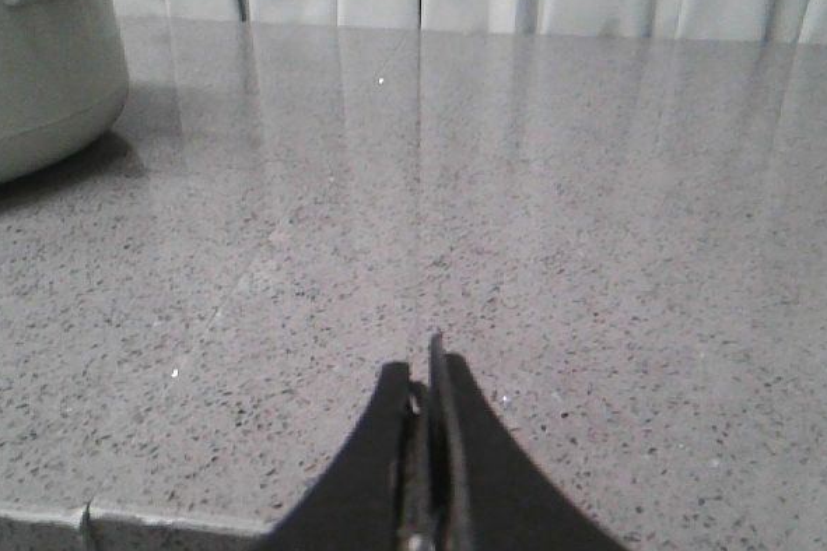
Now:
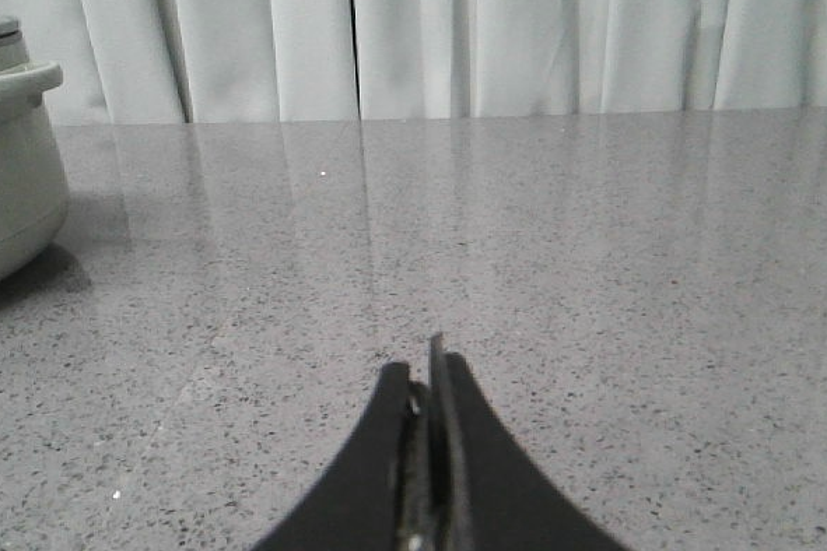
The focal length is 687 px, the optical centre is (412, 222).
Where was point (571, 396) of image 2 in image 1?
[635, 319]
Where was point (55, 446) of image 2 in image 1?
[114, 322]
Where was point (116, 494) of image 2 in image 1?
[175, 372]
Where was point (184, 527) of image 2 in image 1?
[240, 409]
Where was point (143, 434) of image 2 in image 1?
[201, 318]
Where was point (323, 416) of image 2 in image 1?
[380, 316]
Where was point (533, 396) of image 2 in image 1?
[596, 316]
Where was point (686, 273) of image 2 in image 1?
[762, 207]
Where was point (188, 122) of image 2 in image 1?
[245, 20]
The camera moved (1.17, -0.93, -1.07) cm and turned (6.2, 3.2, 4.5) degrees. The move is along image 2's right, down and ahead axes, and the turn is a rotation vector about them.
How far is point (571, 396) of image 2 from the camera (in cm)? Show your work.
Match in image 1: (635, 319)
Lens distortion: small
Corrected for the turn = (635, 319) rotated by (-6.2, -3.2, -4.5) degrees = (607, 377)
Shift in x = 607 − 571 = 36 px
Pixels from centre = 607 − 412 = 195 px
Depth = (focal length × move right − pixels from centre × move ahead) / shift = (687 × 1.17 − 195 × (-1.07)) / 36 = (803.79 − (-208.65)) / 36 = 1012.44 / 36 = 28.1 cm
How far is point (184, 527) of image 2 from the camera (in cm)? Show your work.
Match in image 1: (240, 409)
Lens distortion: small
Corrected for the turn = (240, 409) rotated by (-6.2, -3.2, -4.5) degrees = (210, 511)
Shift in x = 210 − 184 = 26 px
Pixels from centre = 210 − 412 = -202 px
Depth = (focal length × move right − pixels from centre × move ahead) / shift = (687 × 1.17 − (-202) × (-1.07)) / 26 = (803.79 − 216.14) / 26 = 587.65 / 26 = 22.6 cm
